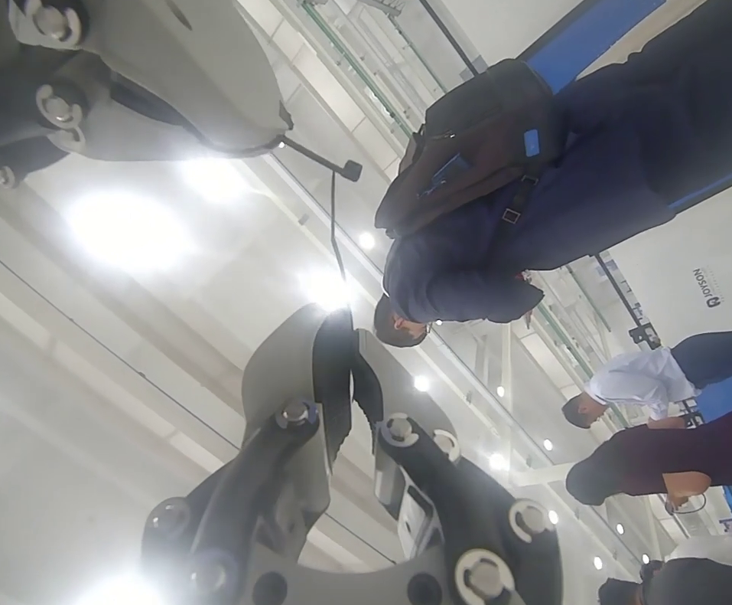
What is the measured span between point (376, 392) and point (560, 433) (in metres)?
5.842

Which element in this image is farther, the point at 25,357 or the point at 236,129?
the point at 25,357

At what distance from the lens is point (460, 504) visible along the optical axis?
71mm

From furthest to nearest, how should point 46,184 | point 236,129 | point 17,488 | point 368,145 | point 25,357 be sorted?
point 368,145 → point 46,184 → point 25,357 → point 17,488 → point 236,129

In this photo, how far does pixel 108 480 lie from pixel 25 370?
131.2 cm

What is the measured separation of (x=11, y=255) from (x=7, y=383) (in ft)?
4.108

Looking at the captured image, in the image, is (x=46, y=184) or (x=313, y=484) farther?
(x=46, y=184)

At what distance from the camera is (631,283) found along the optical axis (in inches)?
117.45

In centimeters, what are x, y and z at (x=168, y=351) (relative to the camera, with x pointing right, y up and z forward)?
(-220.8, -54.4, 394.1)

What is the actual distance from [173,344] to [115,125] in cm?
447.8

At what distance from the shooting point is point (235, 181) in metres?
4.578

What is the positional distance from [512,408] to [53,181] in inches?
242.70

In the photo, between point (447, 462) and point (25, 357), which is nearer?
point (447, 462)

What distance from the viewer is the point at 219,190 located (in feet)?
14.726

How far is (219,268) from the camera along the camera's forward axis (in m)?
4.343

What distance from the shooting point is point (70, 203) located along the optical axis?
12.229 ft

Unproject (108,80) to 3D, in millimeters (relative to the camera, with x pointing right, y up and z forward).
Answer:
(-47, 41, 66)

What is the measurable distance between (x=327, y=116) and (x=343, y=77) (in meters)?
0.534

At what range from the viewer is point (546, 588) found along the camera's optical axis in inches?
2.36

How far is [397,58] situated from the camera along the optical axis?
5.121 m

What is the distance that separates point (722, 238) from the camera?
259.3 cm

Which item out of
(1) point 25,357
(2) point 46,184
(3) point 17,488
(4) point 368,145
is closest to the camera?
(3) point 17,488

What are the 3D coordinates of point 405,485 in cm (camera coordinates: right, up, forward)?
(0.9, -4.2, 8.1)
